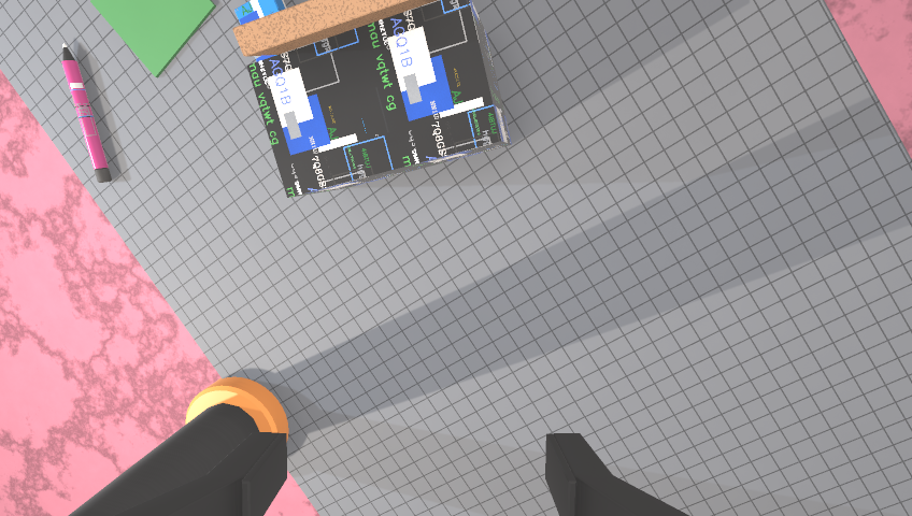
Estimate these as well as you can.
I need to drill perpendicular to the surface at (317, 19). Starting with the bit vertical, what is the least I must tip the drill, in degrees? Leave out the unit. 13
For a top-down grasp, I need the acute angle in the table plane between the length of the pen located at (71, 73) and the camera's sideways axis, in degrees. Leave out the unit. 80
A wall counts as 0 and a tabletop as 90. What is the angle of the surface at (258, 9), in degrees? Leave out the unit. 90
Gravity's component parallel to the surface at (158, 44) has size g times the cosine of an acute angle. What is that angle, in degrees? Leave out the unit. 90
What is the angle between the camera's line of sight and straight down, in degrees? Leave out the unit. 16
